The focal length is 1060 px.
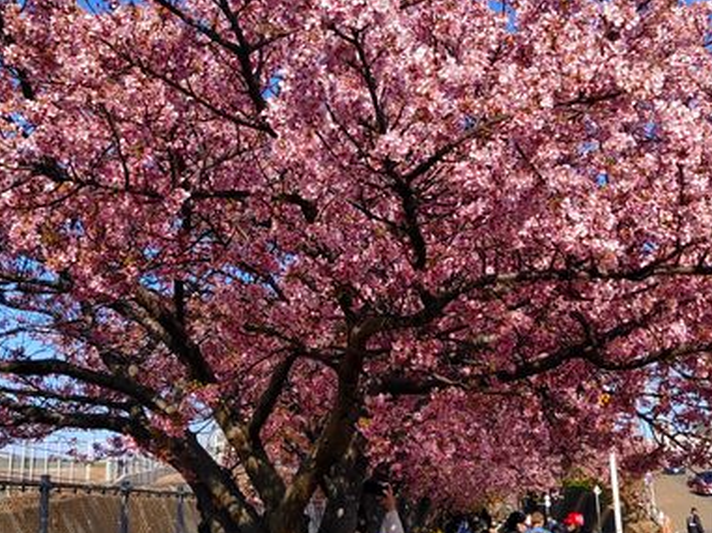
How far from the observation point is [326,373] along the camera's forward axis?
1016 centimetres

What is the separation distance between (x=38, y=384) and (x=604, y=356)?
5270 millimetres

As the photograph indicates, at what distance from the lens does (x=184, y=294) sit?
7805 mm

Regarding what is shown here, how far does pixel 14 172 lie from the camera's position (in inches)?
245

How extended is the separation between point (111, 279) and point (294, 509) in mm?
2261

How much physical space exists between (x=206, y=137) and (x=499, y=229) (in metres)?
2.12

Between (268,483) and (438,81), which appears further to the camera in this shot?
(268,483)

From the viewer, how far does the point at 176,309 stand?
7.33 m

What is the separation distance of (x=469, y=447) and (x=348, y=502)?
380 cm

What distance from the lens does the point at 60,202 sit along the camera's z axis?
20.5ft

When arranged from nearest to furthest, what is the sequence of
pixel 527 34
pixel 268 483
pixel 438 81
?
pixel 438 81 < pixel 527 34 < pixel 268 483

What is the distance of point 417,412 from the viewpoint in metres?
9.15

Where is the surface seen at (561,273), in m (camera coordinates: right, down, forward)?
(1.13, 0.04, 5.84)

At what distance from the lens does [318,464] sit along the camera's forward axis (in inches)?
286

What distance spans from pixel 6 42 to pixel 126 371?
2697 millimetres

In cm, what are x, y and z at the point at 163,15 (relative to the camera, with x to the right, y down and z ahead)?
(-116, -151, 627)

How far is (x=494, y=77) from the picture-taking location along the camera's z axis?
19.1ft

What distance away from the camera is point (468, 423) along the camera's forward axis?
9.28m

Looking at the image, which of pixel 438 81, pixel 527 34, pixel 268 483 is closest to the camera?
pixel 438 81

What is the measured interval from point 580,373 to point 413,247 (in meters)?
1.87

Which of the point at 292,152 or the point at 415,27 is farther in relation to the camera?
the point at 415,27

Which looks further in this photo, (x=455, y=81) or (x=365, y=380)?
(x=365, y=380)

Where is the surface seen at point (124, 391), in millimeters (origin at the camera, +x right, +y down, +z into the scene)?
(-1641, 876, 7599)
